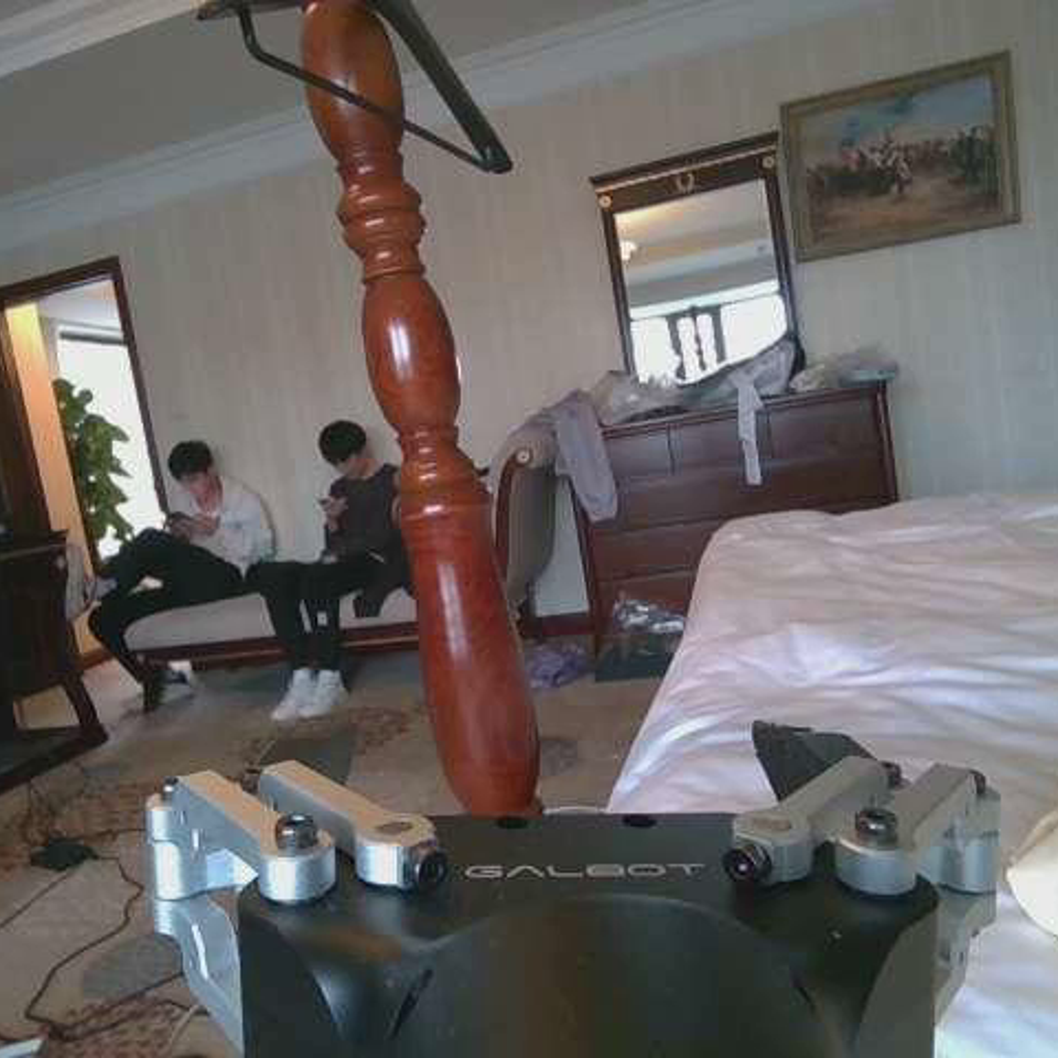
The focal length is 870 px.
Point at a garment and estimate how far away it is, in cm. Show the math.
Pixel: (190, 574)
Endpoints: (104, 642), (201, 549)
Apparent size = √((201 - 104)² + (642 - 549)²) = 134 px
True size ≈ 55.5 cm
Depth = focal length · true size / apparent size = 870 · 55.5 / 134 = 360.3 cm
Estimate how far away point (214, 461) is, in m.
4.105
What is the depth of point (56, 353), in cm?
463.8
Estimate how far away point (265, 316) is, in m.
4.124
